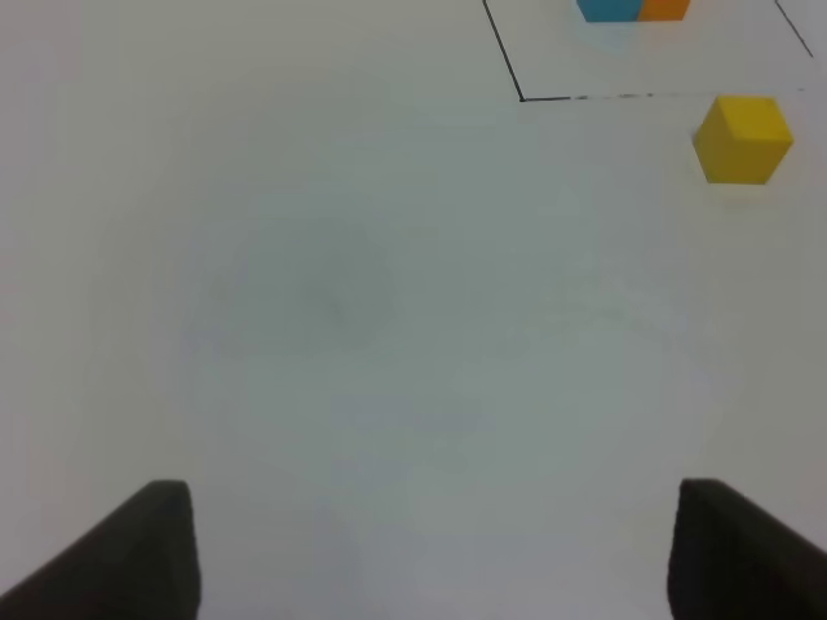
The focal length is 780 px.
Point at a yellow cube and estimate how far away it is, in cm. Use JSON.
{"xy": [742, 138], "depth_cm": 47.7}
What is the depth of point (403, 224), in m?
0.45
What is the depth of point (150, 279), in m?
0.40
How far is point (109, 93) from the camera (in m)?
0.48
